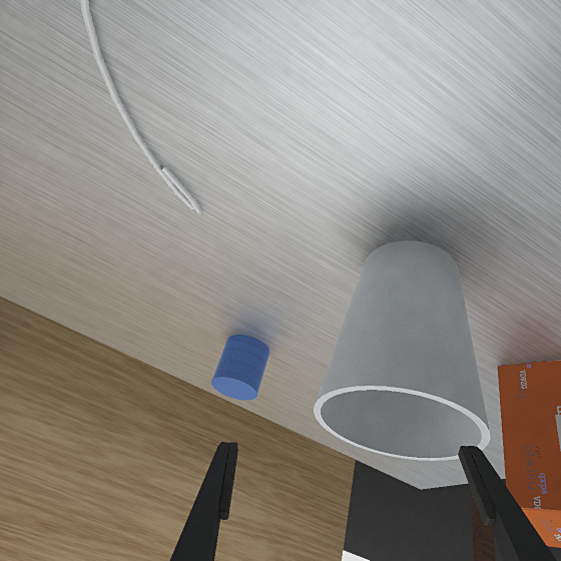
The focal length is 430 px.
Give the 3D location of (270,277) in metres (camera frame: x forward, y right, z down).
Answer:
(0.265, -0.006, -0.002)

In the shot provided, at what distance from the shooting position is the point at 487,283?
0.22m

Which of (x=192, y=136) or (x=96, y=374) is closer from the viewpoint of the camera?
(x=192, y=136)

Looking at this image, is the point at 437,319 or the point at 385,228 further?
the point at 385,228

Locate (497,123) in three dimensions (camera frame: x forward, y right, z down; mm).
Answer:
(161, 80, -58)

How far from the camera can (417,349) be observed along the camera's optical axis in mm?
167

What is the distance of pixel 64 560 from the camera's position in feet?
1.43

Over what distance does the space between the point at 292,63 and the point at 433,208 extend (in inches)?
3.48

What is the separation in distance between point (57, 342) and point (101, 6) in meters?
0.45

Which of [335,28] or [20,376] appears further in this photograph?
[20,376]

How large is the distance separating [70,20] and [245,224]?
0.12 m

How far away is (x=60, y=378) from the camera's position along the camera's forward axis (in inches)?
20.13

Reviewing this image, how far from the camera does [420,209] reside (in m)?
0.20

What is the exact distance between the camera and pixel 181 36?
0.17 meters

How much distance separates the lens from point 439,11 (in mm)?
138

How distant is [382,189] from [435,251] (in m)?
0.04

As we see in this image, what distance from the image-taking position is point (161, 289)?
0.30 m
